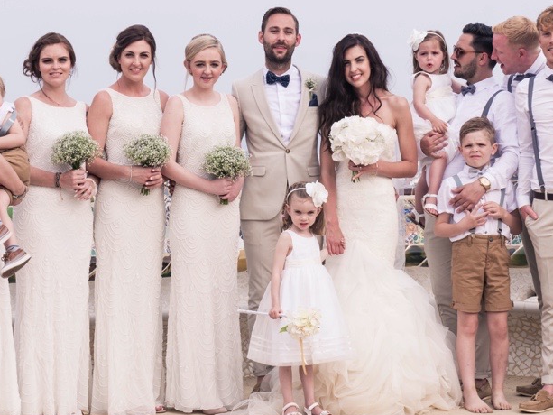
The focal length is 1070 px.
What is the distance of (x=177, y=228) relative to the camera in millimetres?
7250

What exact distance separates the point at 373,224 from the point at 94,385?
2.19 meters

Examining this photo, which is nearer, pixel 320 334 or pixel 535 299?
pixel 320 334

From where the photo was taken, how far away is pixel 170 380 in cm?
735

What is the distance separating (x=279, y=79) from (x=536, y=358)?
3124mm

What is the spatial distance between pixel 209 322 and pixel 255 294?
441 millimetres

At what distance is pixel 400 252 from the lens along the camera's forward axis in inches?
312

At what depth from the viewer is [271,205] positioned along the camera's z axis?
7447 millimetres

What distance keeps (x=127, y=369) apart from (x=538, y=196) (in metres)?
2.98

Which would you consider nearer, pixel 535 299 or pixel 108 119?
pixel 108 119

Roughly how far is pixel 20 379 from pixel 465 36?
12.8 feet

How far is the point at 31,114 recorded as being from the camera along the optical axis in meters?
6.97

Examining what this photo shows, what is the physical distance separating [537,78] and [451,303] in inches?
69.3

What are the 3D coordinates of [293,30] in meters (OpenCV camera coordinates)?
(0.12, -1.26, 7.56)

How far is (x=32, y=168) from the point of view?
273 inches

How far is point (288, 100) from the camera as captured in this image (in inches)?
298

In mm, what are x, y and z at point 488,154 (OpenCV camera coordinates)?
(1416, -352, 7099)

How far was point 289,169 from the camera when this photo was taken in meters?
7.41

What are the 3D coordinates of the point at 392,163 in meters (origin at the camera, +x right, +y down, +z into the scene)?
(0.80, -0.30, 7.30)

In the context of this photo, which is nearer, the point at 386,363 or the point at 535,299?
the point at 386,363

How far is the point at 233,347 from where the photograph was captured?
292 inches
